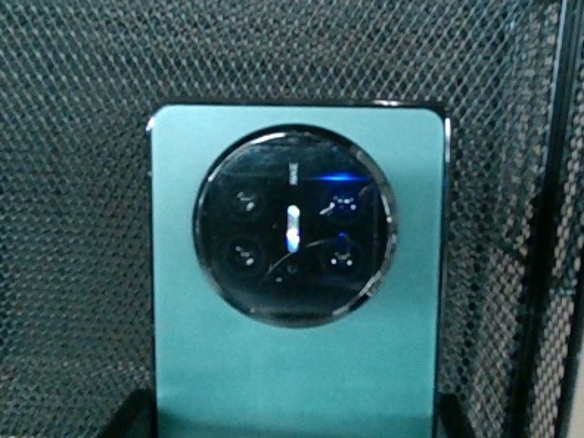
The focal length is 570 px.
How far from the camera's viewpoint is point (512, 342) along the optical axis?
0.177 metres

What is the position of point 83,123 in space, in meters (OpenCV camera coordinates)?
(-0.102, -0.048, 0.289)

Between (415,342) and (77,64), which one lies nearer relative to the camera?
(415,342)

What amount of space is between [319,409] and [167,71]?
19.5 centimetres

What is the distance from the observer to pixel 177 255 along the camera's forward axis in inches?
5.54

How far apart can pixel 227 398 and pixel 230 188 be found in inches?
2.09

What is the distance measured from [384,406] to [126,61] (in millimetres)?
214

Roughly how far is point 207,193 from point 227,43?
164mm

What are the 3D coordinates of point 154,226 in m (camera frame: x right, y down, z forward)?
(-0.033, 0.002, 0.141)

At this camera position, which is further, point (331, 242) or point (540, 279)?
point (540, 279)

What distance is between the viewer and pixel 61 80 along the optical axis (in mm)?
285

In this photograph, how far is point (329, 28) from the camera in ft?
0.895

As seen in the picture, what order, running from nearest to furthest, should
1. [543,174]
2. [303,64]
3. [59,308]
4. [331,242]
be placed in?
[331,242] < [543,174] < [303,64] < [59,308]

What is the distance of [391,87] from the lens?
0.903ft

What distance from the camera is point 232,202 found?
5.30 inches

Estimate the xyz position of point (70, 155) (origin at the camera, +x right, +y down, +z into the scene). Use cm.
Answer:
(-11.0, -3.2, 29.3)

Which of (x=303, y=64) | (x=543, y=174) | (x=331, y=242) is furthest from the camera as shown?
(x=303, y=64)

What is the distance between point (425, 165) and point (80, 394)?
0.791ft

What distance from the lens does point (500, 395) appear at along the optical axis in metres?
0.186

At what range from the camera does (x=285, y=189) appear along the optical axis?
0.436 ft

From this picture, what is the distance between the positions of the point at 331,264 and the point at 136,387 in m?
0.212

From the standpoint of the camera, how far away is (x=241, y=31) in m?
0.276
